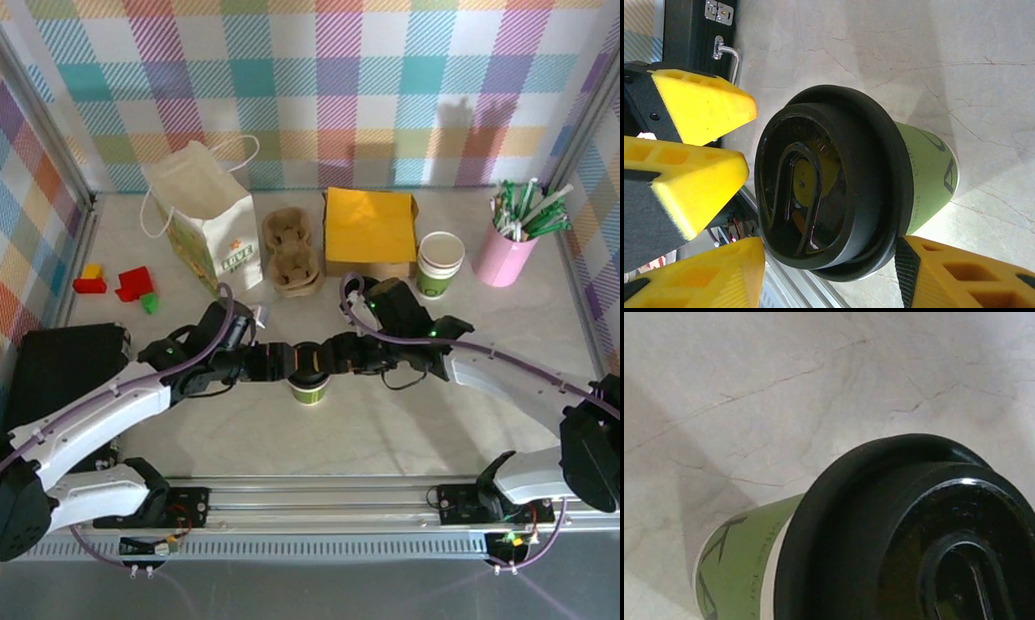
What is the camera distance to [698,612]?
20.2cm

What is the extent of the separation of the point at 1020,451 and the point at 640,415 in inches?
10.88

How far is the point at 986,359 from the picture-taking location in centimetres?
34.5

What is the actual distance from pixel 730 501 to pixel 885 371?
13.1 centimetres

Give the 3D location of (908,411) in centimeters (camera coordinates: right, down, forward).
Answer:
(4.9, -3.3, 29.5)

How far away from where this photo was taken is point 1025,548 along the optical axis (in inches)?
5.31

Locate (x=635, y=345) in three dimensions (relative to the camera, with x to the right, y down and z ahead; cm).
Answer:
(-8.9, -5.6, 20.1)

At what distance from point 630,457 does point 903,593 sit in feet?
0.454

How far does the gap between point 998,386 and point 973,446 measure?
2.19 inches

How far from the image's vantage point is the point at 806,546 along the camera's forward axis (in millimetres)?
112

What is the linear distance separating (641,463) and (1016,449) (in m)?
0.271

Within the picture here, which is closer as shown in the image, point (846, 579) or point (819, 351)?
point (846, 579)

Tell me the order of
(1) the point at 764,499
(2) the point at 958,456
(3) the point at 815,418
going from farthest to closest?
(3) the point at 815,418 → (1) the point at 764,499 → (2) the point at 958,456

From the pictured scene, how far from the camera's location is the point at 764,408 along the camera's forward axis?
236mm

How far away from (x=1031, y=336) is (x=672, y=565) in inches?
12.87

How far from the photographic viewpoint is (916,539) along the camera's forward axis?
4.56 inches

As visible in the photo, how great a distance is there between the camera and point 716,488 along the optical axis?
215 mm

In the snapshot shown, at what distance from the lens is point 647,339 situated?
20.5 cm

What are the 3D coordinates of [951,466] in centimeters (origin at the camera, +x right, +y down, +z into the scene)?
(3.1, 0.0, 12.0)

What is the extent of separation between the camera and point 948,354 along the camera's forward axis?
323 mm

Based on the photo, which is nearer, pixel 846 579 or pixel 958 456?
pixel 846 579

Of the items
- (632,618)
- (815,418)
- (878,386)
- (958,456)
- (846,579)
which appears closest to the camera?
(846,579)

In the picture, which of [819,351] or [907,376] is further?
[907,376]
